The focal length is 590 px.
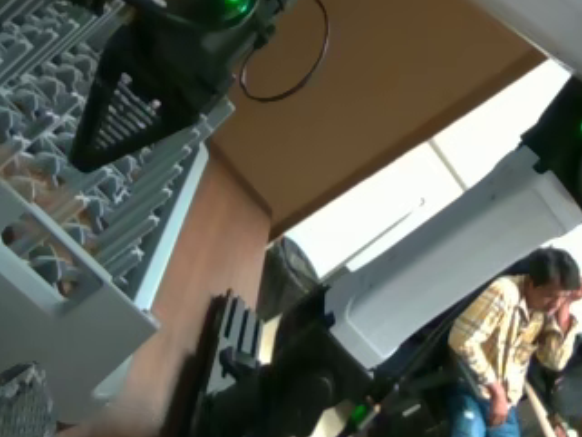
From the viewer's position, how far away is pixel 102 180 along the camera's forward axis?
529 mm

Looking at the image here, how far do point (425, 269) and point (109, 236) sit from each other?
271 millimetres

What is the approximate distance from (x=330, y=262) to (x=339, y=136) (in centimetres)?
199.0

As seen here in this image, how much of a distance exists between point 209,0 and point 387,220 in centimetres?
249.7

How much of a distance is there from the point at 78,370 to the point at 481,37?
0.72 metres

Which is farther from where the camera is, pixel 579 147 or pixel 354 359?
pixel 354 359

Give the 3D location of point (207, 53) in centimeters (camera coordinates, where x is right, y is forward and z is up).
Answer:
(-4.7, 33.6, 9.4)

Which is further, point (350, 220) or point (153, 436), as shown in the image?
point (350, 220)

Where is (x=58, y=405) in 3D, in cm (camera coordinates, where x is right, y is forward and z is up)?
(-15.0, 40.3, -12.1)

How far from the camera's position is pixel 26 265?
1.207 feet

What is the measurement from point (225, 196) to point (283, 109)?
0.531 ft

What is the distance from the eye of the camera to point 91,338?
1.251 ft

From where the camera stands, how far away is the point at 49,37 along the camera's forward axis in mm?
580

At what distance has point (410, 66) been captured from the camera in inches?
34.12

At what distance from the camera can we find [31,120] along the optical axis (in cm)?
54.0

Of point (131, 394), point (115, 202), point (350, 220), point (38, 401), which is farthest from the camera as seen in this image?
point (350, 220)

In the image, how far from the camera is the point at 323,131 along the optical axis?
91.4 cm

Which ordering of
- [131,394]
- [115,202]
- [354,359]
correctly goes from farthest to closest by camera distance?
[115,202]
[131,394]
[354,359]

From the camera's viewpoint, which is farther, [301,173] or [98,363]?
[301,173]

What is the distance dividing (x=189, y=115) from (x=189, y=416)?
27.4 cm

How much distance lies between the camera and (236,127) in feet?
2.99

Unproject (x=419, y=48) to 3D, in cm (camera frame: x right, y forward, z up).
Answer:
(19.3, 85.5, 25.5)

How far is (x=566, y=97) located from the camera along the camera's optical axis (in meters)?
0.39
